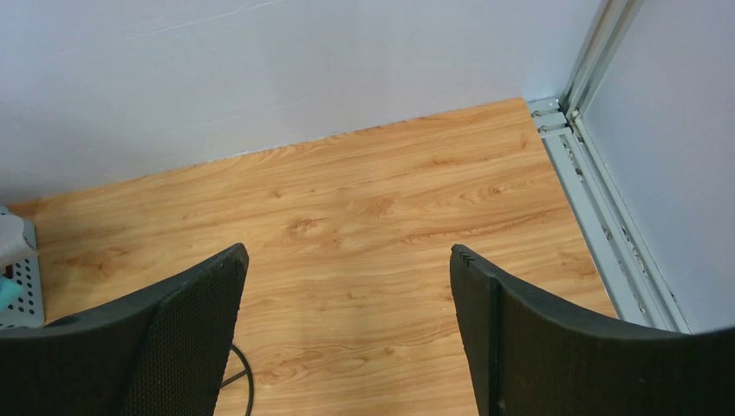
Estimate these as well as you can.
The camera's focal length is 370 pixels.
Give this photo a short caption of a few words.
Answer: Gripper over a mostly bare wooden surface
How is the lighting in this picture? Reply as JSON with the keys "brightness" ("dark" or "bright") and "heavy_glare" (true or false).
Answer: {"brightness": "bright", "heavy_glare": false}
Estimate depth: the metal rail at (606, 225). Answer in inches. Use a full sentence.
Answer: In camera coordinates, the metal rail at (606, 225) has a depth of 19.1 inches.
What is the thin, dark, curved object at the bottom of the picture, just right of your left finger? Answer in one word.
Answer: Cable
